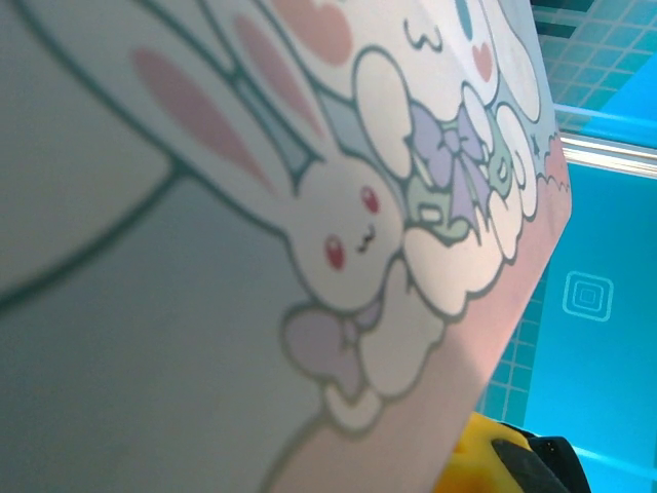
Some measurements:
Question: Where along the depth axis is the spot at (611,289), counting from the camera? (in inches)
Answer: 26.4

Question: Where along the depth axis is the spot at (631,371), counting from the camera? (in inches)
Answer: 25.1

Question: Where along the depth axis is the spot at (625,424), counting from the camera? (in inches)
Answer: 24.3

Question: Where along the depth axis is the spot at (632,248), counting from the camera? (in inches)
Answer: 27.0

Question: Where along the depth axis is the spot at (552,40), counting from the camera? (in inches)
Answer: 21.3

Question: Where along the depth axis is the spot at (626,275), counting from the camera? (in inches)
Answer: 26.6

